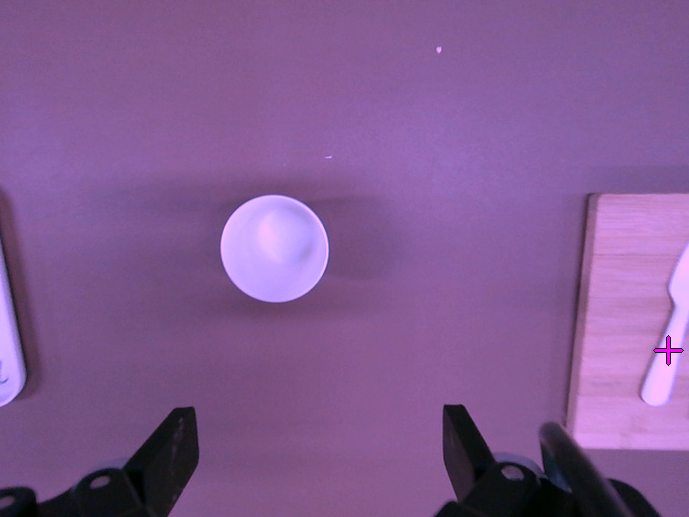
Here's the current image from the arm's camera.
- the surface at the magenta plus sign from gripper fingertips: 35.8 centimetres
